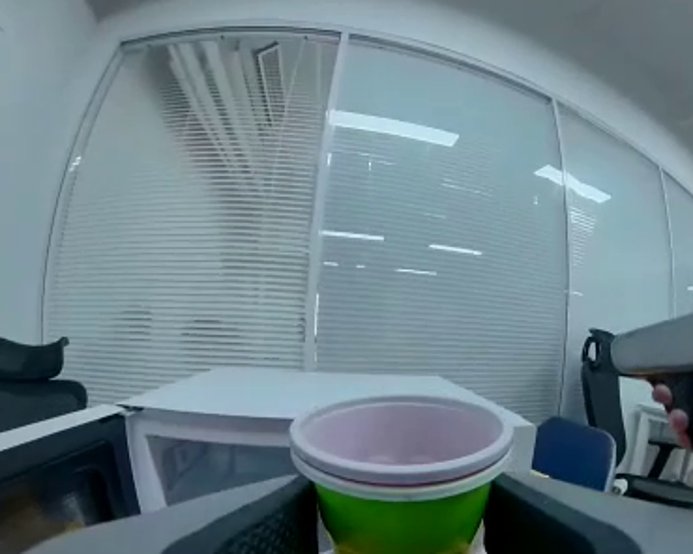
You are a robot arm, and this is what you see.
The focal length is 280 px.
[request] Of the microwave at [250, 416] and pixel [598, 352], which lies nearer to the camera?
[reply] microwave at [250, 416]
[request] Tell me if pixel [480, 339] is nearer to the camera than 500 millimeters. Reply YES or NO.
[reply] NO
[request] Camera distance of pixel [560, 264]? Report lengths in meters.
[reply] 1.131
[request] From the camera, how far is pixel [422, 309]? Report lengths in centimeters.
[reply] 102.7
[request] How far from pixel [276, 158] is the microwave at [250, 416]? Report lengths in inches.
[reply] 41.2
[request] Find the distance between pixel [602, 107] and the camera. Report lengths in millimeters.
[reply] 1424
